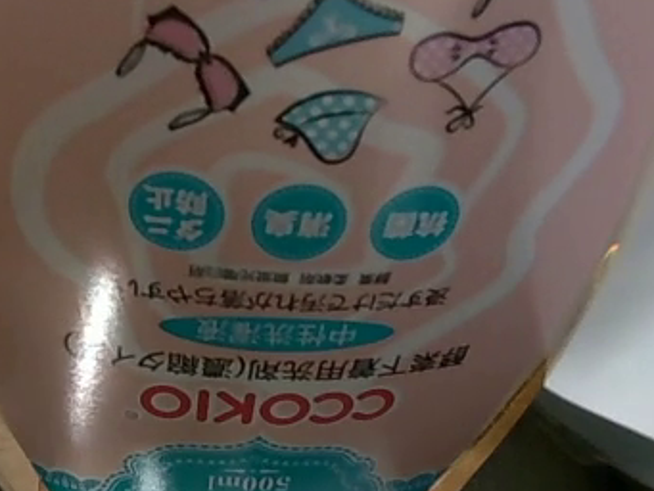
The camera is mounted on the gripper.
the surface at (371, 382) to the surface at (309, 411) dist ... 7 millimetres
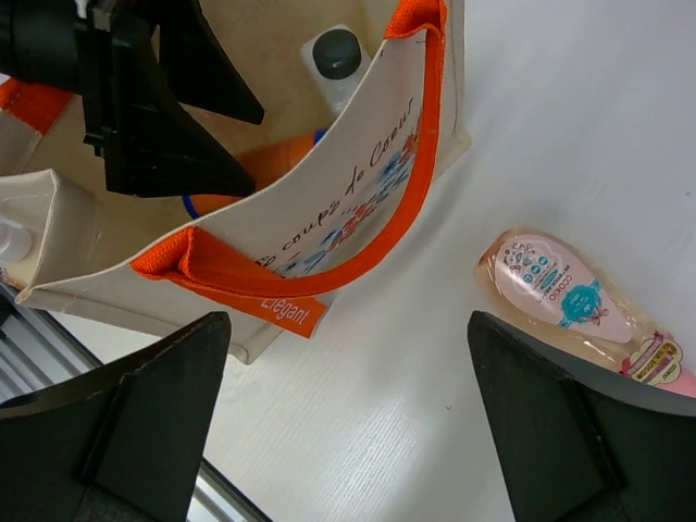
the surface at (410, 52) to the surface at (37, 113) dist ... 235 millimetres
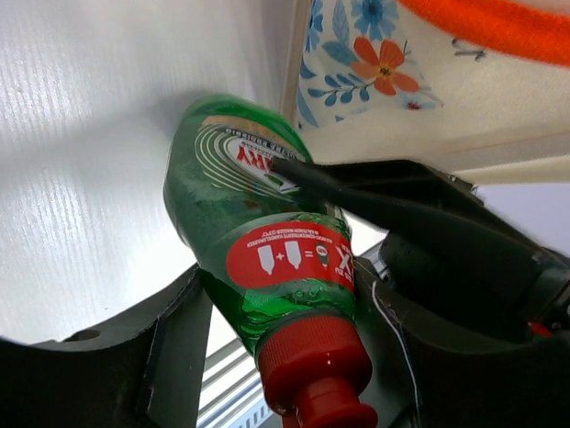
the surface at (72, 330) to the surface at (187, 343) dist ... 182 millimetres
